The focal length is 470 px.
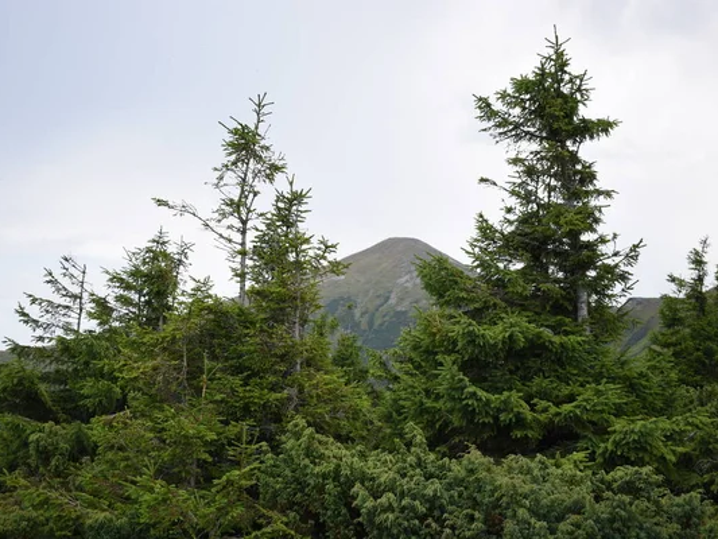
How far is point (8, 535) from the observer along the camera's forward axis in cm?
1033

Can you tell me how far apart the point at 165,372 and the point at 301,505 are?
15.6ft

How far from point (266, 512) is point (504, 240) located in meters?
8.89

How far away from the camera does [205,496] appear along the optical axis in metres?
9.66

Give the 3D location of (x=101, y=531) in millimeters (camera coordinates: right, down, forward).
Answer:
(-4606, 4691, 8393)

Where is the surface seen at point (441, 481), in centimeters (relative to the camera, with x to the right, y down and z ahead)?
(127, 328, 726)

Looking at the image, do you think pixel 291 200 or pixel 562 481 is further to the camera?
pixel 291 200

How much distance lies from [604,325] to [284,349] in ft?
27.4

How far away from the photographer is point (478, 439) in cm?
1093

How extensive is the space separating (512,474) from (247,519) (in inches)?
184

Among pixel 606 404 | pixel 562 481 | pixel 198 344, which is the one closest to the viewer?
pixel 562 481

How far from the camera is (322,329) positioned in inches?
796

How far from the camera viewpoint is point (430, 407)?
1114cm

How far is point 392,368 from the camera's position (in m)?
13.6

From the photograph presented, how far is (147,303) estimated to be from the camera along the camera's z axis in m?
23.6

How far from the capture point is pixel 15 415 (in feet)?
60.7

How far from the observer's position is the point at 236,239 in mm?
14570

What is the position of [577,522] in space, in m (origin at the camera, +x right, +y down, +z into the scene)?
(2.84, 3.29, 6.13)

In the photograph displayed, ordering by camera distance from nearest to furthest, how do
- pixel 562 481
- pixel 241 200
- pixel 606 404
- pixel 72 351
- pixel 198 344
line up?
pixel 562 481 → pixel 606 404 → pixel 198 344 → pixel 241 200 → pixel 72 351

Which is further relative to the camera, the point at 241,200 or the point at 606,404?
the point at 241,200

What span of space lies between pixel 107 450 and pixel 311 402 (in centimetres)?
480

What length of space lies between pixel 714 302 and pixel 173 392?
3506cm

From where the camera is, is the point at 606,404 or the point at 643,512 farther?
the point at 606,404
